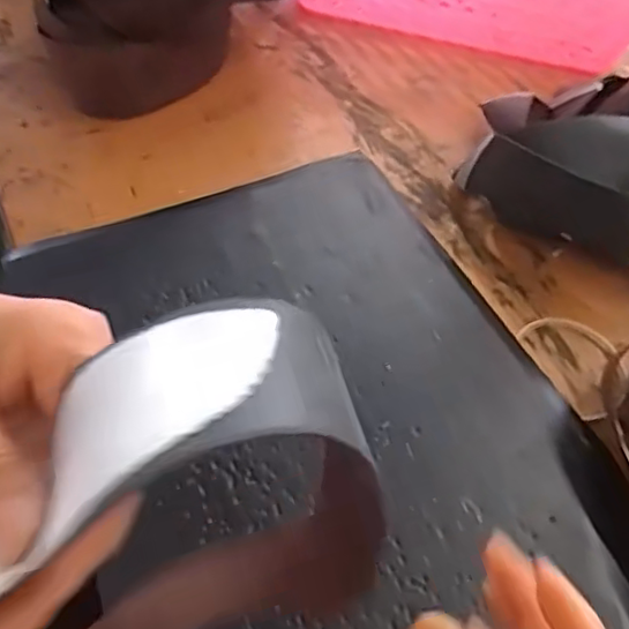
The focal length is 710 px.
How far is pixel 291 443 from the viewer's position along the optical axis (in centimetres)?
45.5

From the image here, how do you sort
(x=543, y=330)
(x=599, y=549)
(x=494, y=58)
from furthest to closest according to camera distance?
(x=494, y=58) > (x=543, y=330) > (x=599, y=549)

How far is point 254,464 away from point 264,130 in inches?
13.65

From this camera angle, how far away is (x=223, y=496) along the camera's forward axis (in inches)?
17.12

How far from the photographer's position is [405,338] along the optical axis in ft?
1.676

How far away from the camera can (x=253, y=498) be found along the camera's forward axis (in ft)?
1.432

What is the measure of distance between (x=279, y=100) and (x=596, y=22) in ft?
1.082

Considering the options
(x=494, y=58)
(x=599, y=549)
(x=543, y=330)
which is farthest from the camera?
(x=494, y=58)

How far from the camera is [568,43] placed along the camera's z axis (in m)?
0.740

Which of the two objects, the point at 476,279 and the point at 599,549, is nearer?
the point at 599,549

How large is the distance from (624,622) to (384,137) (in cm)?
43.2

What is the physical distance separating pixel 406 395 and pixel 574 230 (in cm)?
19.9

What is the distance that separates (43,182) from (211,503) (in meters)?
0.325

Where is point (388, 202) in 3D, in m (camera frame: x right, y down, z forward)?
(0.060, -0.094, 0.580)

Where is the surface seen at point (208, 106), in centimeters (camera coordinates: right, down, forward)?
(-10.2, -20.0, 66.5)

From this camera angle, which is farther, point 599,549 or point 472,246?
point 472,246

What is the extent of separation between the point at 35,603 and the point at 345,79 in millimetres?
613

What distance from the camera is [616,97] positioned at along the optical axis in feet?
2.190

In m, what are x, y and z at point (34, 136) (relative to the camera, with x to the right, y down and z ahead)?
(-0.255, -0.163, 0.631)

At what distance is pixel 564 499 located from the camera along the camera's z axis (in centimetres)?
45.5

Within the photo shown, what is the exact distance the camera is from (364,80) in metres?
0.718

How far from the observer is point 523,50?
2.503 feet
